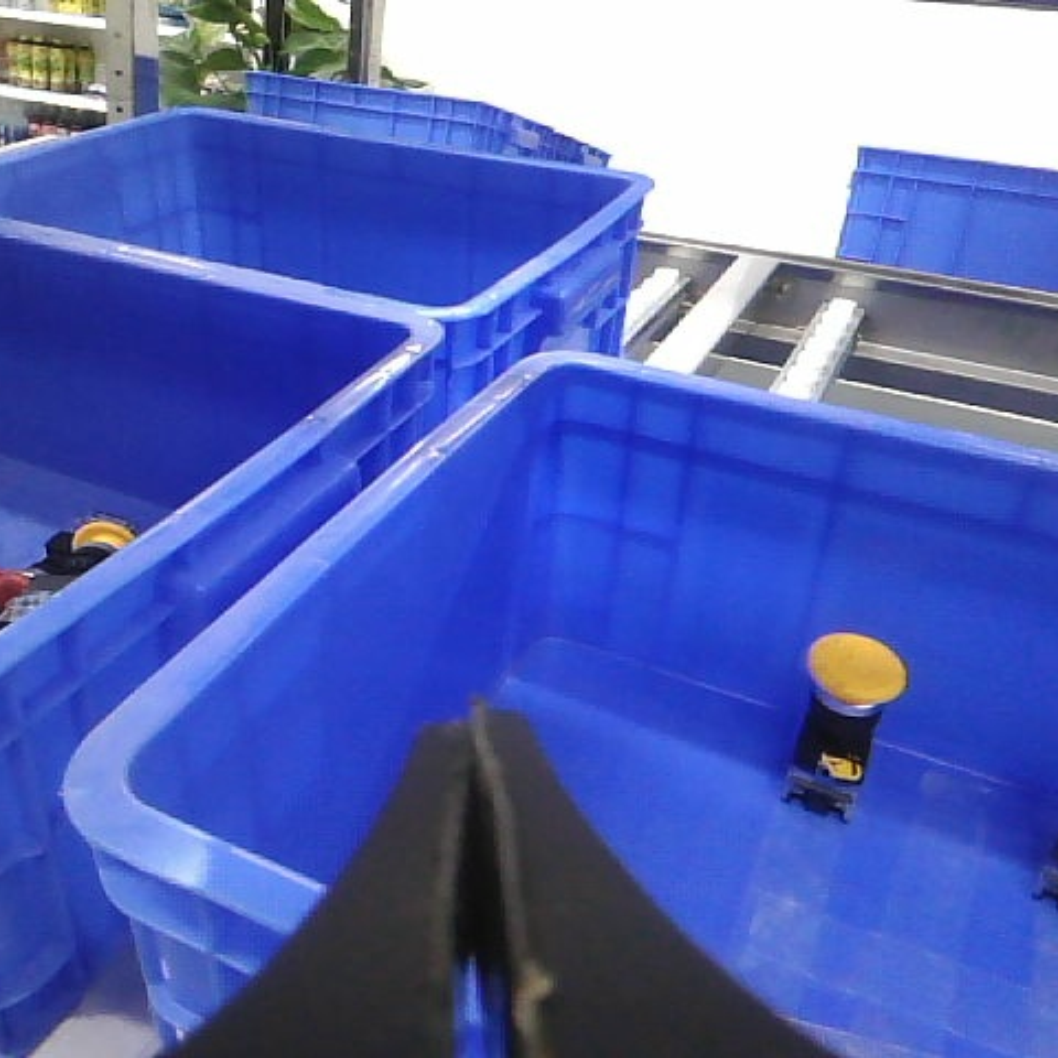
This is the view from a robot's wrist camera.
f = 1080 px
Carrying the yellow cap at (x=858, y=671) to the crate at (x=20, y=386) means a horizontal move to the left in the frame.
toward the crate at (x=20, y=386), the camera-relative depth direction for the yellow cap at (x=858, y=671): farther
From the camera's view, relative to the blue box at (x=554, y=281), the crate at (x=20, y=386) is on the left.
Vertical direction in the photo, the yellow cap at (x=858, y=671) to the crate at (x=20, y=386): up.
The blue box at (x=554, y=281) is the target; the vertical direction the yellow cap at (x=858, y=671) needs to travel in the image is up.
